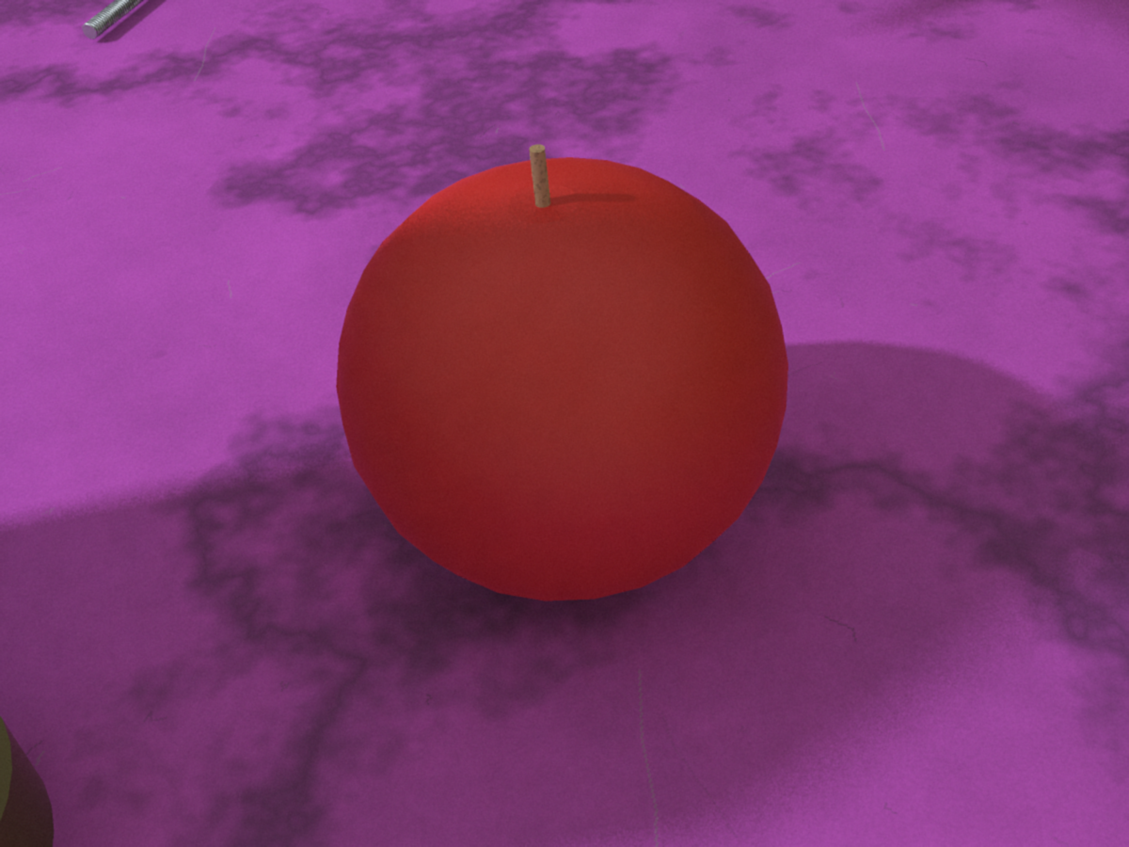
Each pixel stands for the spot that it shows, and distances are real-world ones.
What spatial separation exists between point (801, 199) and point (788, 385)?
75 mm

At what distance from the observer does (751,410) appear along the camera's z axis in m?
0.209

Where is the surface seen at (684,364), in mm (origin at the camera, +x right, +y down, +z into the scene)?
(19, -9, 199)

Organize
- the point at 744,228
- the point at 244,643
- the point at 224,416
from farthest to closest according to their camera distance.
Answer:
1. the point at 744,228
2. the point at 224,416
3. the point at 244,643

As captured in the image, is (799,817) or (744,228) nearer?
(799,817)

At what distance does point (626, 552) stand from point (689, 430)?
2.4 centimetres

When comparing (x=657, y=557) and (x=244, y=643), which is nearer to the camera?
(x=657, y=557)

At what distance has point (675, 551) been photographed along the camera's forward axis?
0.708ft

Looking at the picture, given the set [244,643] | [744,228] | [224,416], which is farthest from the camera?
[744,228]

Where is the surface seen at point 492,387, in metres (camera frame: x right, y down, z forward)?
(-0.011, -0.006, 0.196)

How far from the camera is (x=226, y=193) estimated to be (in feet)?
1.196

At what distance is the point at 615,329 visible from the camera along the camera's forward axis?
19.6 cm

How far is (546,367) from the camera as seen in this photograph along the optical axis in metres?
0.195

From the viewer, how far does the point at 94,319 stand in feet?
1.065

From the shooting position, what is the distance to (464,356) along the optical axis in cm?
19.8

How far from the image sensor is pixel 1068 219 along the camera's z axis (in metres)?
0.321

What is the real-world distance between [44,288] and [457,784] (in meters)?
0.194

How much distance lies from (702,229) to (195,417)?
13.8 cm

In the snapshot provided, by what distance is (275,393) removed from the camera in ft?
0.974

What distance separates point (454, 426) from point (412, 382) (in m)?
0.010

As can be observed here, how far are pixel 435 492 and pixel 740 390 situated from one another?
5.2 centimetres

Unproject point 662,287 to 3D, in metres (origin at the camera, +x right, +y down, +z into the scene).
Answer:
(0.015, -0.021, 0.201)

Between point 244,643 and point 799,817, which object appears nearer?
point 799,817
